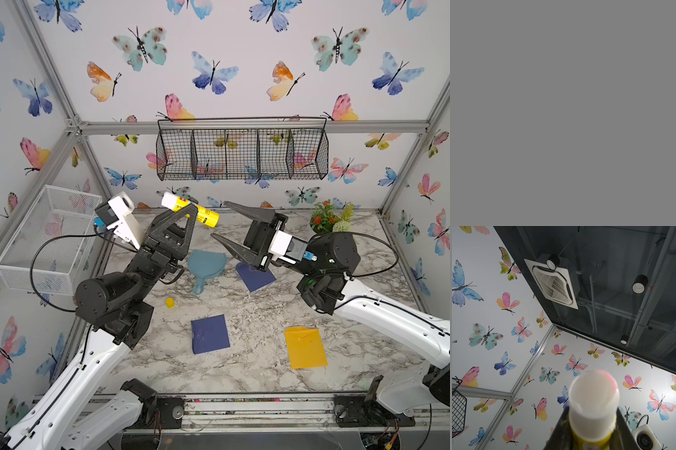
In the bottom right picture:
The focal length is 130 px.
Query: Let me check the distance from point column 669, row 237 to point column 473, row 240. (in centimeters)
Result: 165.5 cm
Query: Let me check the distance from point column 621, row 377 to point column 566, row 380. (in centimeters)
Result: 35.7 cm
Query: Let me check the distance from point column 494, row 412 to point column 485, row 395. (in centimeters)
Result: 17.6 cm
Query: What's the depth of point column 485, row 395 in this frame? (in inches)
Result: 29.3 in
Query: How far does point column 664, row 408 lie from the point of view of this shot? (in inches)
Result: 23.6 in
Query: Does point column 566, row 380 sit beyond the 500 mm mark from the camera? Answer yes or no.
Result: Yes
